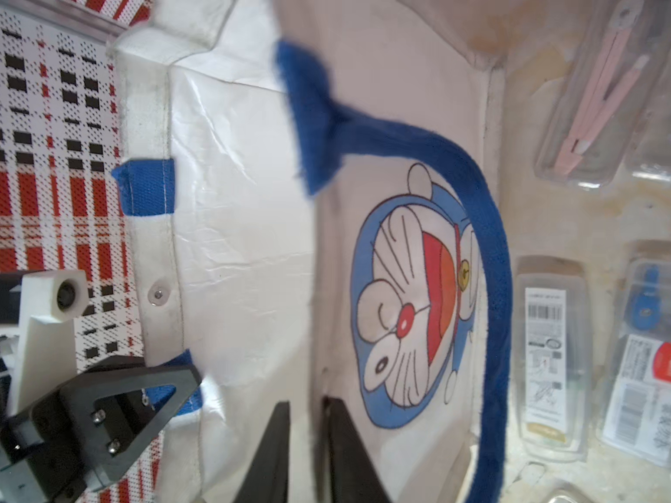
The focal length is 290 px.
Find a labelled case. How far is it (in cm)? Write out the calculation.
Pixel: (553, 330)
Opposite edges: (550, 460), (553, 258)
Span in the image = √((553 - 550)² + (460 - 258)²) = 202 px
True span ≈ 15.5 cm
Depth = focal length × true span / span in the image = 290 × 15.5 / 202 = 22.3 cm
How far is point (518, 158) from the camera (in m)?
0.240
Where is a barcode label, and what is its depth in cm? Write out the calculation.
Pixel: (634, 400)
Opposite edges: (624, 442), (637, 387)
Span in the image = √((637 - 624)² + (442 - 387)²) = 57 px
True span ≈ 3.9 cm
Depth = focal length × true span / span in the image = 290 × 3.9 / 57 = 19.8 cm
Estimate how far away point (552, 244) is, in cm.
23.0
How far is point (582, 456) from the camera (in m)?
0.226
